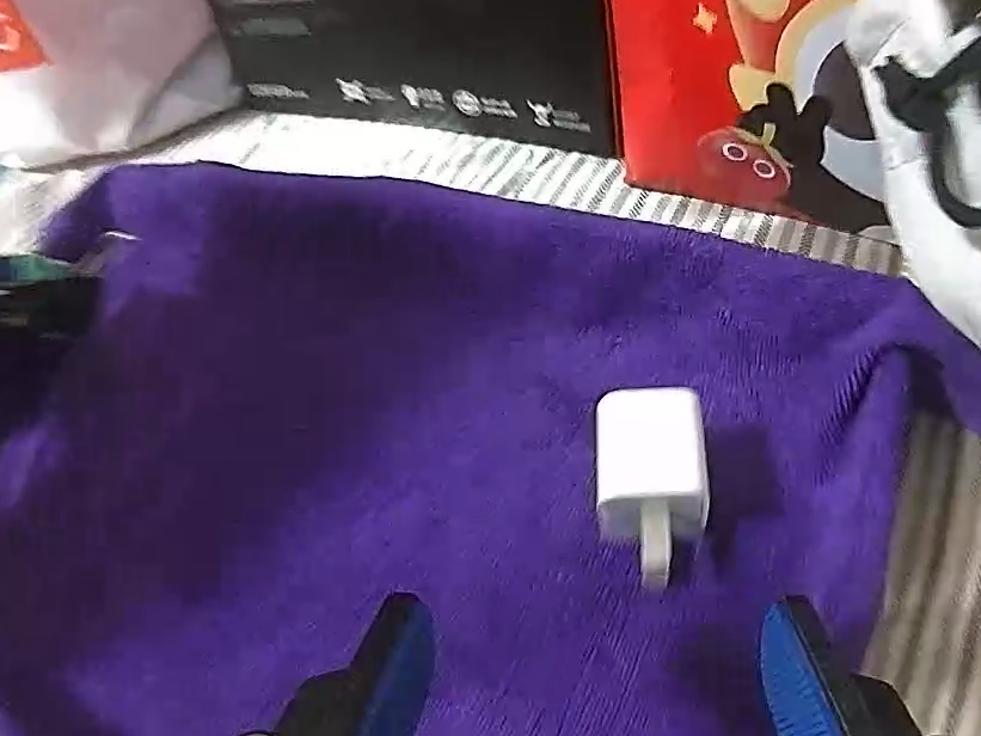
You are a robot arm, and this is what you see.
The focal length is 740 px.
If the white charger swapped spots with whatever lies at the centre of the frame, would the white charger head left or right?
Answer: left
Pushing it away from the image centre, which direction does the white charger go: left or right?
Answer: right
